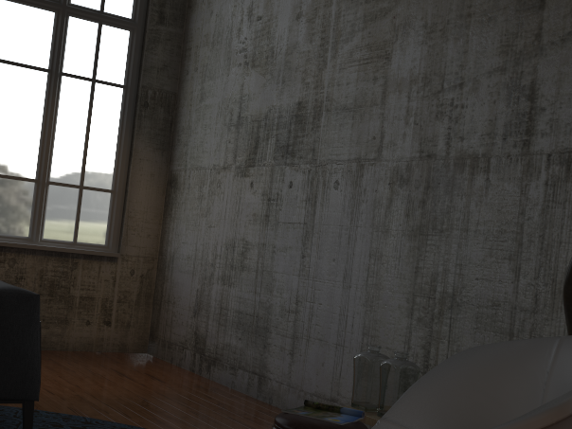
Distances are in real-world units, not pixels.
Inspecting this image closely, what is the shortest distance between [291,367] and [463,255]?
6.23 feet

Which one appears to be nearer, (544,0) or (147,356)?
(544,0)

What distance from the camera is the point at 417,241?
5.23 metres

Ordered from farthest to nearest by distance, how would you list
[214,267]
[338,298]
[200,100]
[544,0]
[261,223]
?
1. [200,100]
2. [214,267]
3. [261,223]
4. [338,298]
5. [544,0]

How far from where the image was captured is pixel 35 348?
4.39 meters

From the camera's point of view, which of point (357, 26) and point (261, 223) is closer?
point (357, 26)

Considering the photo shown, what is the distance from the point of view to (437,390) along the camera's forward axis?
3.03 meters

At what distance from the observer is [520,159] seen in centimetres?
461

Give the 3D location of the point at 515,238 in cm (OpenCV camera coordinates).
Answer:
(125, 13, 457)

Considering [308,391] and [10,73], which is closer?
[308,391]

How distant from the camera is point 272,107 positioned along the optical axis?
690cm

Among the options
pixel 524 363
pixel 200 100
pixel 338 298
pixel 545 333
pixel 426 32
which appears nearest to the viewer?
pixel 524 363

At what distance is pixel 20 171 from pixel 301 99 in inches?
114

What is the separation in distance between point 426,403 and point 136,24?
6.21 metres

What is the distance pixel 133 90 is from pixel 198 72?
27.3 inches

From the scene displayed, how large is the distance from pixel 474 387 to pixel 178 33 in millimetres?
6263

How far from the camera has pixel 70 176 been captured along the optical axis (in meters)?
8.01

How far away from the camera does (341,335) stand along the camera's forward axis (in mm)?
5755

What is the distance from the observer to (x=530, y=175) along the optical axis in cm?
453

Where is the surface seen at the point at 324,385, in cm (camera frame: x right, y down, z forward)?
(27, 120, 585)

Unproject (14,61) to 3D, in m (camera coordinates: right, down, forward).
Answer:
(-2.48, -1.40, 7.70)

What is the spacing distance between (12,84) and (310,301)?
3.61 metres

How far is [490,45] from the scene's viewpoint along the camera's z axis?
4.91 metres
